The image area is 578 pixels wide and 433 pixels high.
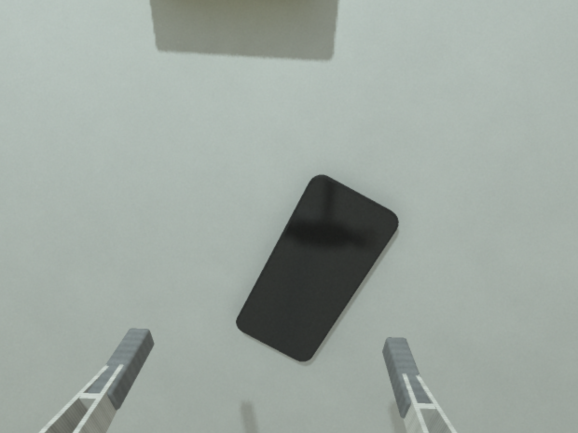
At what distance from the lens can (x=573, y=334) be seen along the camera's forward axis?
0.609ft

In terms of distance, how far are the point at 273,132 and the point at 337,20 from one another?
77 millimetres

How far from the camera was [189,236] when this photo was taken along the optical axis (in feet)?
0.702

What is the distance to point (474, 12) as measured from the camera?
0.506 ft

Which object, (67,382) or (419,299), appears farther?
(67,382)

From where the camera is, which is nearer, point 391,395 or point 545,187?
point 545,187

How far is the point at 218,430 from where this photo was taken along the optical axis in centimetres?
25.6

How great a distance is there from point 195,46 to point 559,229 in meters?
0.271

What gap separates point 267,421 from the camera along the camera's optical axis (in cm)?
24.5

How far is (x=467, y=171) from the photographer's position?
0.173m

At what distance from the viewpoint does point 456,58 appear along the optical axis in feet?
0.526

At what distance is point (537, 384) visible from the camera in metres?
0.198

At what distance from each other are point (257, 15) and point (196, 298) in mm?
210

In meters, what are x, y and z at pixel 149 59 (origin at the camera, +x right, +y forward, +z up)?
(-0.094, 0.189, 0.106)

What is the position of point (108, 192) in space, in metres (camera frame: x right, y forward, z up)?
(-0.140, 0.216, 0.018)

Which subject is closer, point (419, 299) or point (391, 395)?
point (419, 299)

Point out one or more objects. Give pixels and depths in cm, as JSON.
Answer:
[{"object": "phone", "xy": [316, 267], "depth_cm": 19.5}]

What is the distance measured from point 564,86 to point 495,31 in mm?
53
